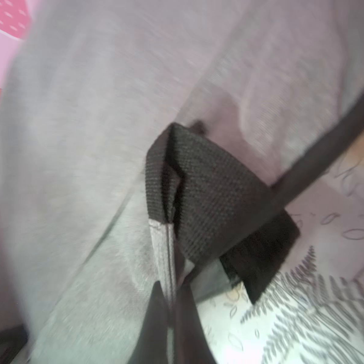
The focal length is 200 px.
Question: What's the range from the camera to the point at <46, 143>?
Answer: 15.7 cm

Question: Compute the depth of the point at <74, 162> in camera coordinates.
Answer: 14.1 cm

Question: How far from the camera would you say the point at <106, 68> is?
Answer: 14.0 cm

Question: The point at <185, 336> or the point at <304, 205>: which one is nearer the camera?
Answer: The point at <185, 336>

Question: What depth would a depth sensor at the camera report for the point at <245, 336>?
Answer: 13.3 cm

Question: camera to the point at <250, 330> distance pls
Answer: 13.3 cm

